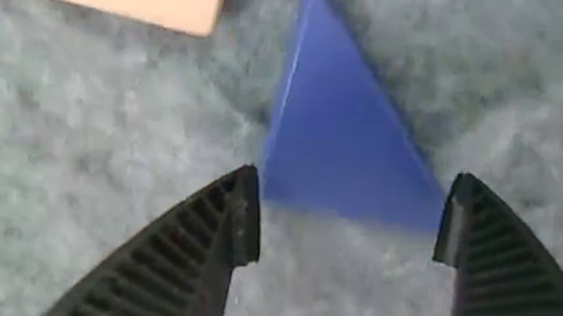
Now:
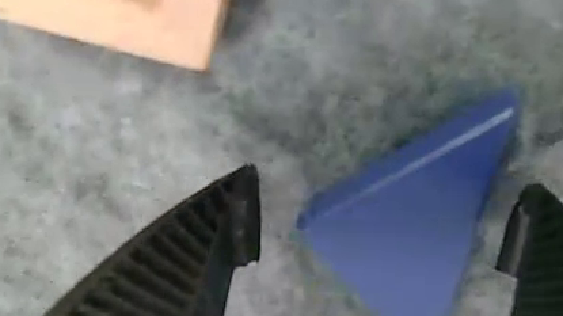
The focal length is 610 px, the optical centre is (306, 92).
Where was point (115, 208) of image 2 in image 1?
[116, 183]
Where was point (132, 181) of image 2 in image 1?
[133, 155]
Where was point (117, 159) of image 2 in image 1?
[120, 133]
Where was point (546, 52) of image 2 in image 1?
[509, 20]
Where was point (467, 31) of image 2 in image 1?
[440, 2]
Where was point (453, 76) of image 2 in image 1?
[429, 44]
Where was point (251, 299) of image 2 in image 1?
[244, 272]
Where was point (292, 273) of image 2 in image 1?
[283, 243]
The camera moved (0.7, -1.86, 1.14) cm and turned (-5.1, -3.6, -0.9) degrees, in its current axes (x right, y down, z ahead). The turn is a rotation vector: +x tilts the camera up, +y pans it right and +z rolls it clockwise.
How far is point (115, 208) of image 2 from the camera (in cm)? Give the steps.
Same point in image 1: (116, 183)
Lens distortion: small
Without the rotation = (116, 183) rotated by (5.1, 3.6, 0.9) degrees = (158, 124)
Shift in y = 124 - 208 = -84 px
Pixels from centre = 124 - 92 = 32 px
Depth = (focal length * move down - pixels from centre * move ahead) / shift = (610 * (-1.86) - 32 * 1.14) / (-84) = (-1134.6 - 36.48) / (-84) = -1171.08 / (-84) = 13.9 cm
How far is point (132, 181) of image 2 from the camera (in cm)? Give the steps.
Same point in image 1: (133, 155)
Lens distortion: small
Without the rotation = (133, 155) rotated by (5.1, 3.6, 0.9) degrees = (174, 98)
Shift in y = 98 - 181 = -83 px
Pixels from centre = 98 - 92 = 6 px
Depth = (focal length * move down - pixels from centre * move ahead) / shift = (610 * (-1.86) - 6 * 1.14) / (-83) = (-1134.6 - 6.84) / (-83) = -1141.44 / (-83) = 13.8 cm
